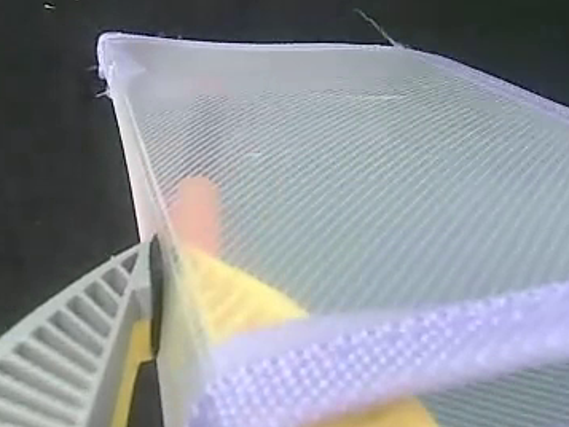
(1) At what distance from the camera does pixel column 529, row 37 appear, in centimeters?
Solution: It's 30.6 centimeters away.
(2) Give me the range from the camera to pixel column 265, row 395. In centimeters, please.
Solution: Depth: 9.4 centimeters.
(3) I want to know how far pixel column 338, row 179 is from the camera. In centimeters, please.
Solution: It's roughly 23.4 centimeters from the lens.
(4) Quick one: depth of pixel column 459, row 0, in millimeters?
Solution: Estimated at 297 millimeters.
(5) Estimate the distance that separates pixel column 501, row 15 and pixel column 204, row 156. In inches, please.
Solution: Best guess: 5.9 inches.
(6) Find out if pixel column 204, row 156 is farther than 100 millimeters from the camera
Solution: yes
